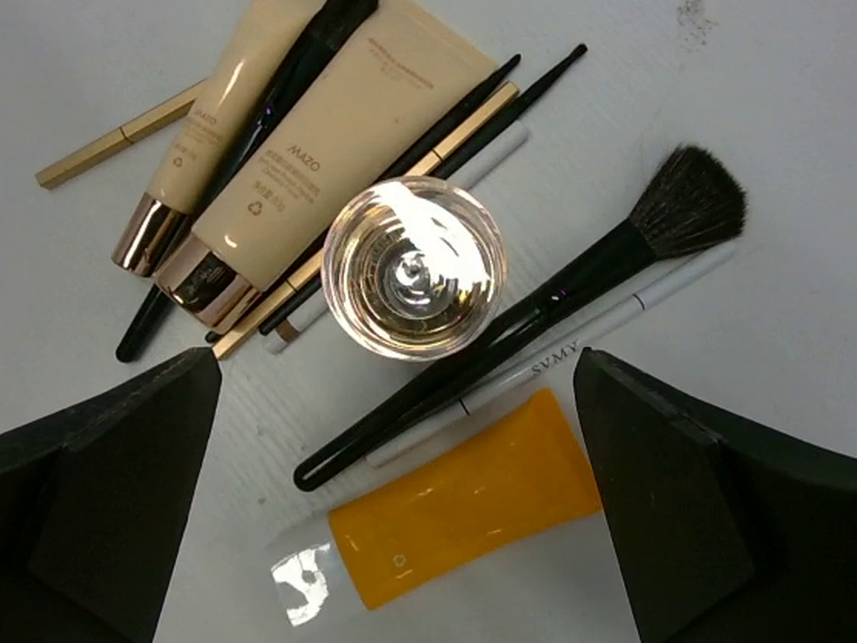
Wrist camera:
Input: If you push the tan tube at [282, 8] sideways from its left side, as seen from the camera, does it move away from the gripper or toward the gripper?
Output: toward the gripper
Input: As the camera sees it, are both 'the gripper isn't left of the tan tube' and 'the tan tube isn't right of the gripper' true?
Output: yes
